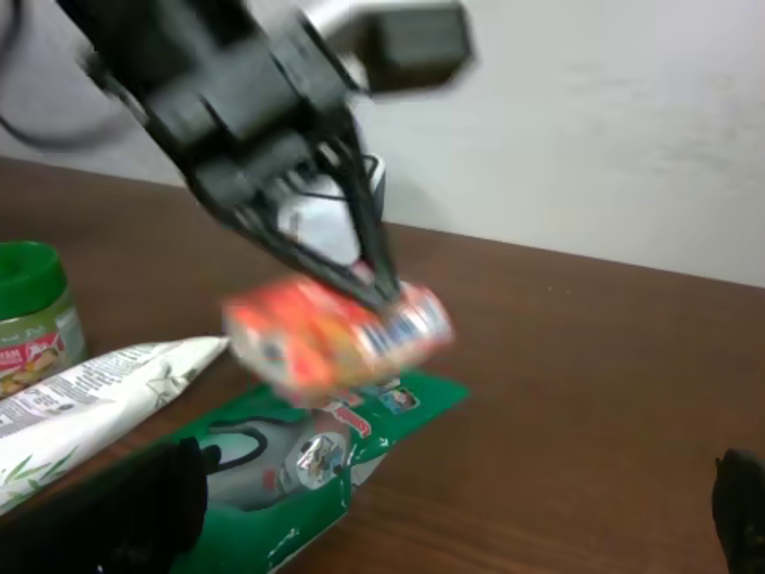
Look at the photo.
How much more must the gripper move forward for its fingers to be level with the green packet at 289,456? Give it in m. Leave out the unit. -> 0.145
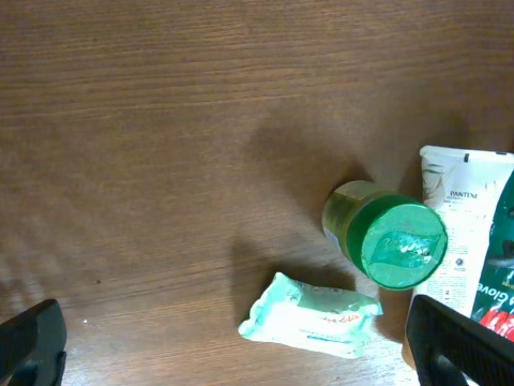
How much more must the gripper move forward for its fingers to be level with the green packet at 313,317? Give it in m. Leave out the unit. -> 0.152
